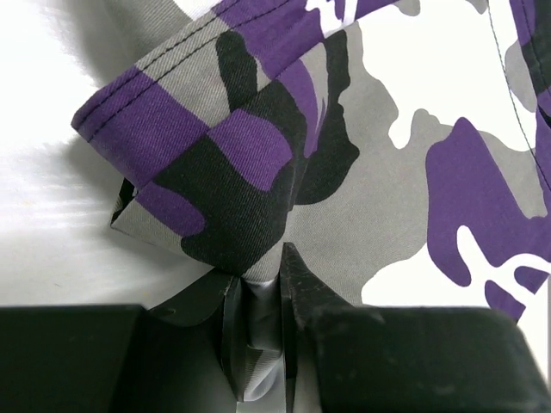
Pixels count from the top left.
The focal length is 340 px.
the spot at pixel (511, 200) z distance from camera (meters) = 0.222
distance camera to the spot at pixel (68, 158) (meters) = 0.118
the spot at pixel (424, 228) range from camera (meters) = 0.182
